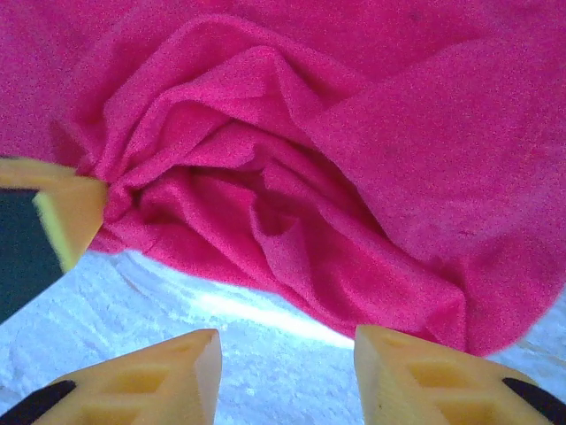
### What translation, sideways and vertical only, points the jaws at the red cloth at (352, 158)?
2.1 centimetres to the right, 4.0 centimetres up

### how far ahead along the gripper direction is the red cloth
4.1 centimetres

